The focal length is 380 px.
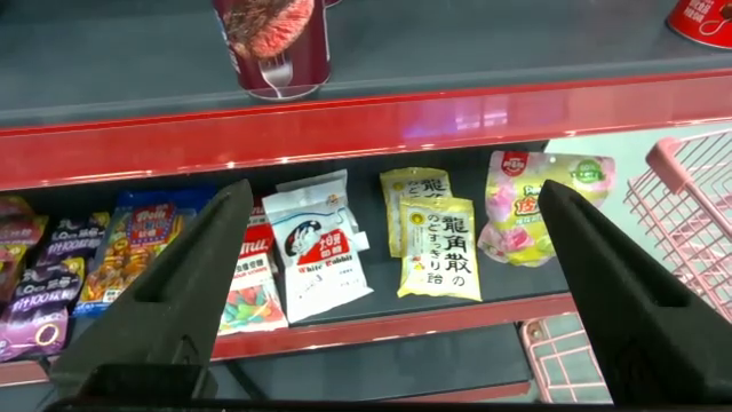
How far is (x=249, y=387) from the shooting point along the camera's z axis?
900mm

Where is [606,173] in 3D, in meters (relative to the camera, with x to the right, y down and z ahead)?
(0.341, -0.049, 0.531)

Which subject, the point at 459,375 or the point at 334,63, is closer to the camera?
the point at 334,63

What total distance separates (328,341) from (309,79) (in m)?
0.467

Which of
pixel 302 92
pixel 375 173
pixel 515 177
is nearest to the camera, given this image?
pixel 302 92

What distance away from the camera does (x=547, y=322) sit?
39.94 inches

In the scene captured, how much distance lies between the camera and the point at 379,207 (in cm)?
71.7

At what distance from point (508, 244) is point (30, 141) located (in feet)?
1.925

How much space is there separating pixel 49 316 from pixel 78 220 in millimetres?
186

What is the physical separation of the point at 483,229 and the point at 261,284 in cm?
37.6

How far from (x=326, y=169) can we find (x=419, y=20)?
44.7cm

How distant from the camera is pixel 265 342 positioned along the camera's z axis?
59.4cm

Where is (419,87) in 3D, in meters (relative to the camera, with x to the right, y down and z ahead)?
(0.037, -0.083, 0.261)

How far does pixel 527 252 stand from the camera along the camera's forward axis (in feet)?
2.032

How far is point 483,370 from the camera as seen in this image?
0.920m

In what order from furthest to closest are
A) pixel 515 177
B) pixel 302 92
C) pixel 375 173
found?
pixel 375 173, pixel 515 177, pixel 302 92

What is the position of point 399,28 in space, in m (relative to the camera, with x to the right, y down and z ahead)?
(0.028, -0.148, 0.309)

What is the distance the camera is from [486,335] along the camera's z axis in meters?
0.963

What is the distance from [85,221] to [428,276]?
630mm

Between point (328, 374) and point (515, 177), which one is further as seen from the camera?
point (328, 374)

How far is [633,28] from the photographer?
0.310 m

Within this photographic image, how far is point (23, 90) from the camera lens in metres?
0.271

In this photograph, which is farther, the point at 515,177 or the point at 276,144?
the point at 515,177
